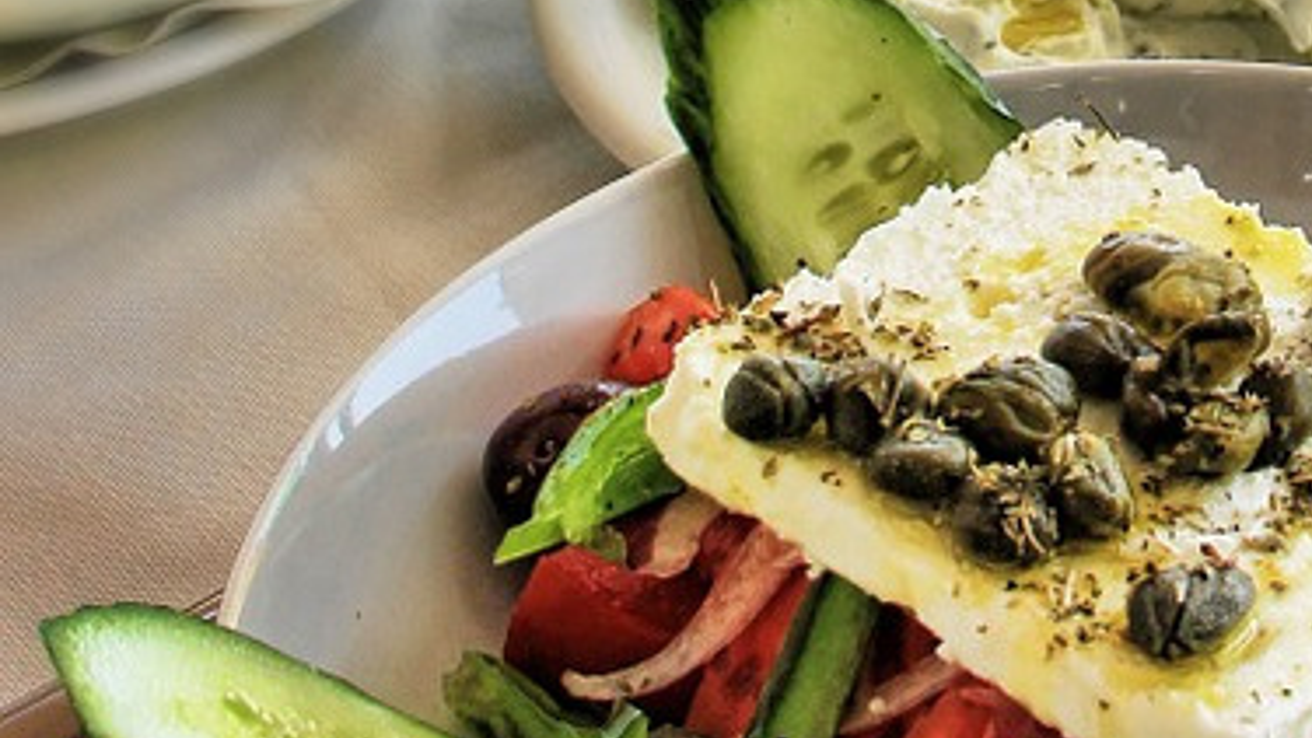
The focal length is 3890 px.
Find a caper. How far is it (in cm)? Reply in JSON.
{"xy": [1012, 407], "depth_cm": 38.5}
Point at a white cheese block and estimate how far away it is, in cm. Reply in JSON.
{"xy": [1303, 529], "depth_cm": 38.5}
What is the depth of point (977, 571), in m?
0.38
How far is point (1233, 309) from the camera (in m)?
0.40
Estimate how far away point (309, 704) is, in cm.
39.2
